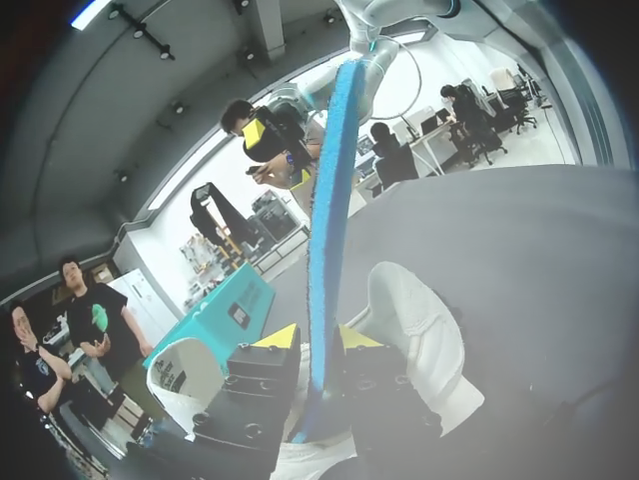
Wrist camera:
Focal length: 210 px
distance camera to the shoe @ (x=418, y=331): 0.077 metres.
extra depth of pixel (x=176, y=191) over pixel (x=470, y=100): 1.154 metres.
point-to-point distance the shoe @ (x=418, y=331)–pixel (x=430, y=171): 3.621 metres.
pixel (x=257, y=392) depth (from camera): 0.060 metres.
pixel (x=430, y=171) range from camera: 2.960 metres.
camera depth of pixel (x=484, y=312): 0.144 metres.
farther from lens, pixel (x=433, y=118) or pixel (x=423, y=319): Pixel (x=433, y=118).
